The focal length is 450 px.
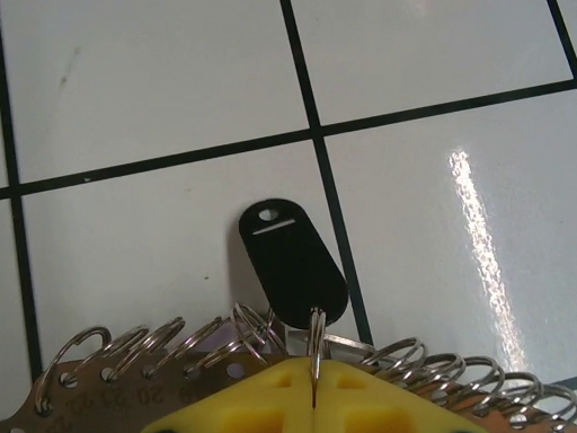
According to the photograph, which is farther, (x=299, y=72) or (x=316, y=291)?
(x=299, y=72)

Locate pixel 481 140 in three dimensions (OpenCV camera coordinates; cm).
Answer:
(6.8, -2.7, 15.4)

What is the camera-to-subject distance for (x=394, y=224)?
14.8 centimetres

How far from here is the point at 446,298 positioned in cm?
14.3

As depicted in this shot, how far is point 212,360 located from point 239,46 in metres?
0.105

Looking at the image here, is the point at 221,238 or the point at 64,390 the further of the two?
the point at 221,238

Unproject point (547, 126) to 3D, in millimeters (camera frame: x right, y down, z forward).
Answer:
(93, -32, 155)

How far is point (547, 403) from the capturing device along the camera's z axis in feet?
0.453

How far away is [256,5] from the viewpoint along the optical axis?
6.35 inches

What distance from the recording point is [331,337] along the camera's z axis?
138mm

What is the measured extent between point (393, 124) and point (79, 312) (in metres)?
0.120

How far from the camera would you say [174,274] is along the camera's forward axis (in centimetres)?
14.3

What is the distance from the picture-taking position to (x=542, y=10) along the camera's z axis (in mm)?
164

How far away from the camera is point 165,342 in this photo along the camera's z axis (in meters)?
0.130

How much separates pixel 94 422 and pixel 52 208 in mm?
68

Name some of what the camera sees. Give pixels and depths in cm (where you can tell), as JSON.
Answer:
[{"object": "dark oval tag", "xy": [291, 257], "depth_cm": 13.2}, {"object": "keyring", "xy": [117, 369]}]

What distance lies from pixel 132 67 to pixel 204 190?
0.051 meters
